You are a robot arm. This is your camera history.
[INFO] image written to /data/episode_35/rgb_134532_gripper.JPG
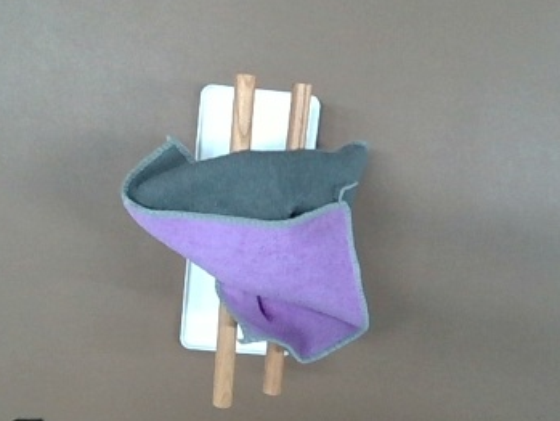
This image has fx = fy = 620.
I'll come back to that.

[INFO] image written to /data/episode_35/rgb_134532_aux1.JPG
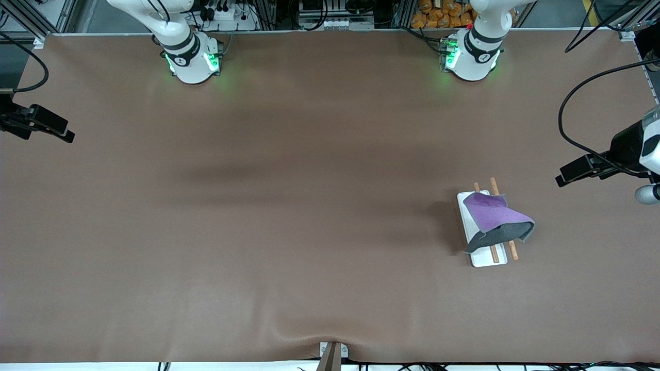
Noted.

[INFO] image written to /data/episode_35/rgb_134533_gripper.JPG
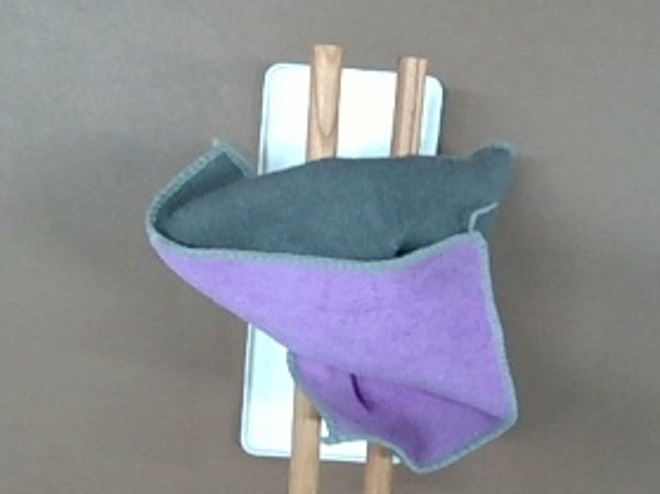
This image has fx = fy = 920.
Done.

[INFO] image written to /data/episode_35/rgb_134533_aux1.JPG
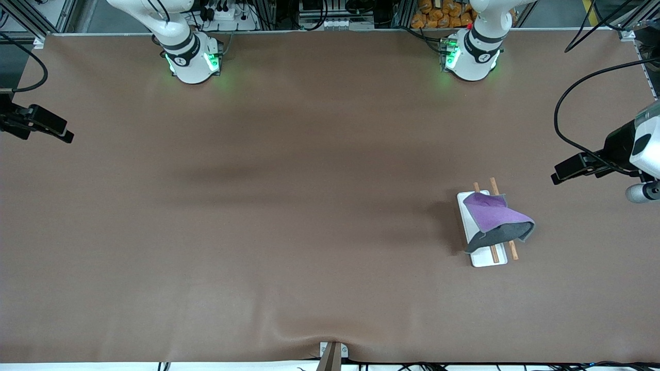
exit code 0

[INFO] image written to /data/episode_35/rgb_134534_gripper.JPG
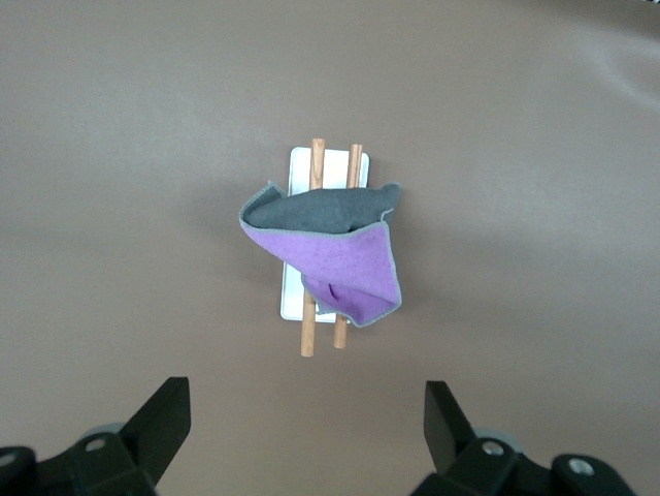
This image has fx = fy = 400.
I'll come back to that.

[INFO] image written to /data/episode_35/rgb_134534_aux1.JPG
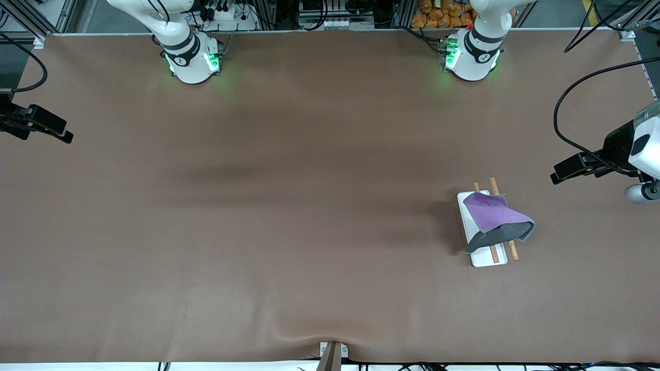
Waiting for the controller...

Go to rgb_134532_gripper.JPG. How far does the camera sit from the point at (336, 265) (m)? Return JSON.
{"answer_m": 0.429}

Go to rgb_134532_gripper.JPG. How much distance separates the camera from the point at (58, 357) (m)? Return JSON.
{"answer_m": 0.574}

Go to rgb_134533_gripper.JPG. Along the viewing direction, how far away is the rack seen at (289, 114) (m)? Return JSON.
{"answer_m": 0.557}

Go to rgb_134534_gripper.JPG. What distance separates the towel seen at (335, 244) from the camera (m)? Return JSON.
{"answer_m": 0.403}

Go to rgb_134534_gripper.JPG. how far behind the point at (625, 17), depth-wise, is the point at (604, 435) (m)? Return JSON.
{"answer_m": 0.094}

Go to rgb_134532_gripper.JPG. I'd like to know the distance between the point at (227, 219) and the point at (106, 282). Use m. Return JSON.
{"answer_m": 0.208}

